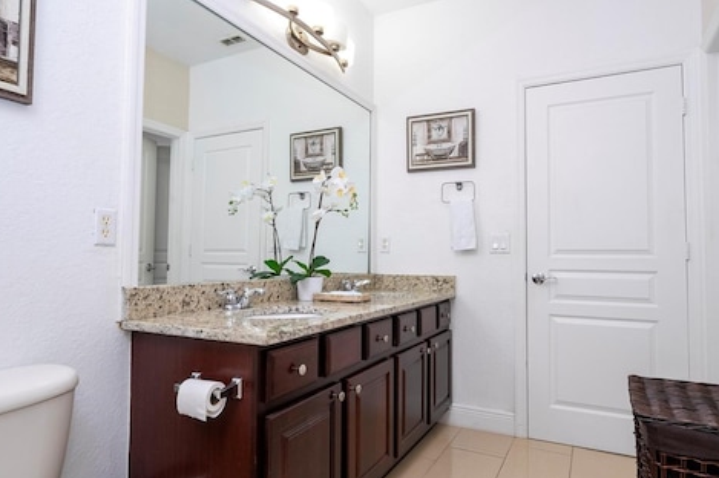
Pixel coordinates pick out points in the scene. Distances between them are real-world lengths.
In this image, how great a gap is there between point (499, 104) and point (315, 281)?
1.55 m

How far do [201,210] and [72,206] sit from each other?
1.76 feet

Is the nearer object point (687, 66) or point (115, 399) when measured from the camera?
point (115, 399)

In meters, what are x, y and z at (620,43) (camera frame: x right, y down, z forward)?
(1.42, -1.07, 2.47)

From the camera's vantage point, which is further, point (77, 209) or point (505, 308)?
point (505, 308)

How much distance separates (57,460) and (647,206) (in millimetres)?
2675

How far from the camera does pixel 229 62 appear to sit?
1.88 m

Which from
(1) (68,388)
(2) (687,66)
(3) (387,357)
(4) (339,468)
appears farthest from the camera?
(2) (687,66)

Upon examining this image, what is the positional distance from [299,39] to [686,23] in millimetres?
1986

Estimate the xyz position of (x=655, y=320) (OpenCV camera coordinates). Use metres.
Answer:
(1.53, 0.42, 2.34)

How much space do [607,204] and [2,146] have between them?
261 centimetres

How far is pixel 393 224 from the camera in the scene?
2.95 meters

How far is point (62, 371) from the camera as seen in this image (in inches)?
42.7

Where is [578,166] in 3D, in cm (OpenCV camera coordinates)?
(122, -41, 252)

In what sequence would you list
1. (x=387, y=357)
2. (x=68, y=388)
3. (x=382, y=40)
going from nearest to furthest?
(x=68, y=388) → (x=387, y=357) → (x=382, y=40)

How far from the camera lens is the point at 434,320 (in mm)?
2469

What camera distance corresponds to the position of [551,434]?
2523 mm

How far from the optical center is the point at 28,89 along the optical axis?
1.15 m

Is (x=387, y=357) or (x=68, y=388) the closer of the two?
(x=68, y=388)

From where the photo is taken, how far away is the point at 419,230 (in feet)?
9.42

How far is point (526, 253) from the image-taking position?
8.54 ft

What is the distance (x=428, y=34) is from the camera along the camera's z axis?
9.62ft

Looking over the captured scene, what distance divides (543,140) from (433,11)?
1.13 metres
